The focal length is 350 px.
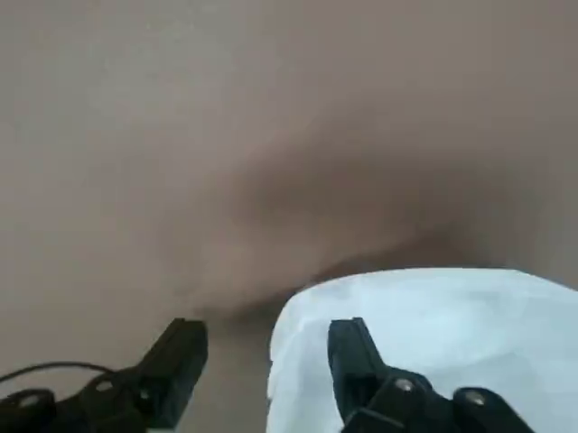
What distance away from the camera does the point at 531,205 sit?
162 millimetres

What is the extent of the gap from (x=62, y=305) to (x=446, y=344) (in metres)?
0.195

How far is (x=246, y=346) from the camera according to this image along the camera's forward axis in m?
0.183

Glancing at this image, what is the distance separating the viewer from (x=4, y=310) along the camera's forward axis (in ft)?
0.571

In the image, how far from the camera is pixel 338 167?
0.509 ft

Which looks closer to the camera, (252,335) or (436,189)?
(436,189)

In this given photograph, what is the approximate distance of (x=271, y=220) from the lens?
162 millimetres

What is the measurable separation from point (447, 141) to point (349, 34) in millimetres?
61

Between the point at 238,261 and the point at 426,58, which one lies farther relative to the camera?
the point at 238,261

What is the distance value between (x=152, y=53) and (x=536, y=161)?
172 millimetres

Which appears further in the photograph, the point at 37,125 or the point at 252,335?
the point at 252,335

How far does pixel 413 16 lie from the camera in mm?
138

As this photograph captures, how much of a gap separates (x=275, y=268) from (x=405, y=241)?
0.209ft

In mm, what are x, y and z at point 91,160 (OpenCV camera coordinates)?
(-88, -26, 153)

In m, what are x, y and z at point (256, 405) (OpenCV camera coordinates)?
(-0.020, 0.104, 0.194)

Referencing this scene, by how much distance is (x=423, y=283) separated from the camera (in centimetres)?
16.8

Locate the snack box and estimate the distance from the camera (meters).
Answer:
(434, 334), 0.177 meters

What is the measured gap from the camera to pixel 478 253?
169 millimetres
